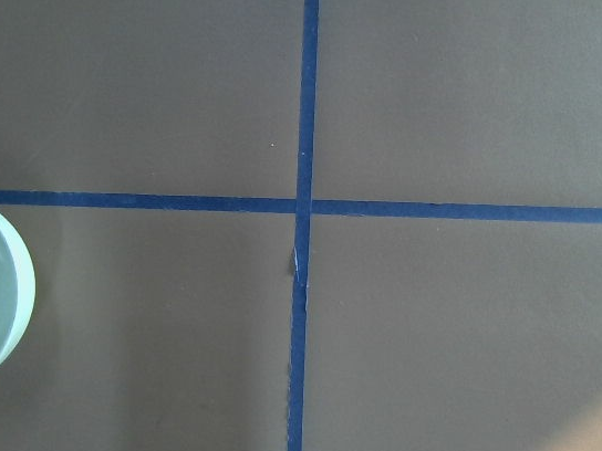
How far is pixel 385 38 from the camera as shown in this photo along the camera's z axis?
0.348 m

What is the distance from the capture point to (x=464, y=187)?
0.345m

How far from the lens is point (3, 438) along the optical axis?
13.70 inches

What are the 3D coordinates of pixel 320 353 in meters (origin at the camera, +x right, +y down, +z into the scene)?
(0.013, 0.086, 0.345)

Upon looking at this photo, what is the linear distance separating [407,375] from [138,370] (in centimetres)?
18.2

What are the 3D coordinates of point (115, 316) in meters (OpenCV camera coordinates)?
(-0.127, 0.063, 0.348)

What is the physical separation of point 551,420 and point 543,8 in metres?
0.275

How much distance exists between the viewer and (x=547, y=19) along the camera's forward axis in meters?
0.346

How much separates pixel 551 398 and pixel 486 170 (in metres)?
0.157

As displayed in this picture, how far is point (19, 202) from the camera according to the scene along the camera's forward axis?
13.83 inches

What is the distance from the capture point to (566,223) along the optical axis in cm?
34.4

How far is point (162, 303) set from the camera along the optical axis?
1.139 feet

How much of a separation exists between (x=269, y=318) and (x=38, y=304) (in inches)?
6.34

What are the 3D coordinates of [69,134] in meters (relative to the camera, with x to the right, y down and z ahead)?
(-0.160, -0.063, 0.350)

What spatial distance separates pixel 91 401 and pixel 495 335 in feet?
0.909

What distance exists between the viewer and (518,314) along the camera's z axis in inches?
13.51

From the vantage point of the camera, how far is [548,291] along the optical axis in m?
0.343

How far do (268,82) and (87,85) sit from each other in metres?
0.125
